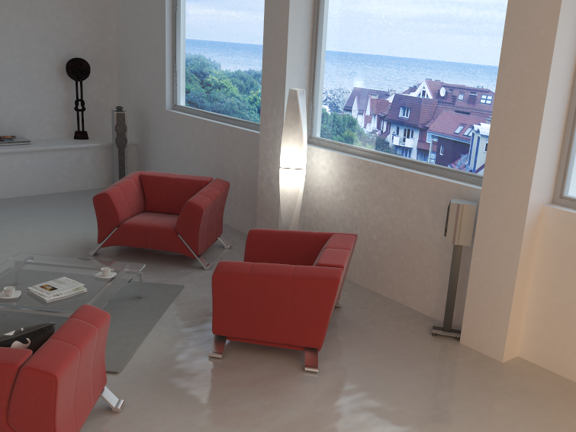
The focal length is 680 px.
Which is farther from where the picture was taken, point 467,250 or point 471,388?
point 467,250

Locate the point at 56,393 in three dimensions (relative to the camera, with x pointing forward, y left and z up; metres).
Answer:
(3.22, 1.12, -0.85)

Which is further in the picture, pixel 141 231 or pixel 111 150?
pixel 111 150

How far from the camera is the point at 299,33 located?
664 centimetres

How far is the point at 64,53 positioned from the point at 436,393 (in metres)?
7.36

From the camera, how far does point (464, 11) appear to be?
5.35 m

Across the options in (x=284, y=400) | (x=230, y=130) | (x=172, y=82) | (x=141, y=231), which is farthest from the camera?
(x=172, y=82)

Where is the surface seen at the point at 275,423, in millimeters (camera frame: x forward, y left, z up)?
(4099, 75, -1275)

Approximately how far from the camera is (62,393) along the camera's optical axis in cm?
333

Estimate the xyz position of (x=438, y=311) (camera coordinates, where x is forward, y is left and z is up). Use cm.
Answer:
(575, -128, -82)

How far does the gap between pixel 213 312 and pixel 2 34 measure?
604cm

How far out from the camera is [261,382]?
4.59 metres

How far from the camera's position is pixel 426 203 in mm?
5714

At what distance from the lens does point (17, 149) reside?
347 inches

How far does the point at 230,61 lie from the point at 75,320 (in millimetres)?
4846

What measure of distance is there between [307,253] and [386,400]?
5.02ft

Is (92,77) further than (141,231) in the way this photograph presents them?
Yes

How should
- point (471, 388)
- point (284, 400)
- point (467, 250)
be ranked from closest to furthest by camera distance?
point (284, 400) < point (471, 388) < point (467, 250)

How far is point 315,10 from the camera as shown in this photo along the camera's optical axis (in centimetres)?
666

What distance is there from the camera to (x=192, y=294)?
6.04 m

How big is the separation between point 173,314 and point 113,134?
450cm

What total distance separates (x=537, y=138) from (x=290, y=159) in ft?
8.01

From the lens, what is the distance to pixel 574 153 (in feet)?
15.6
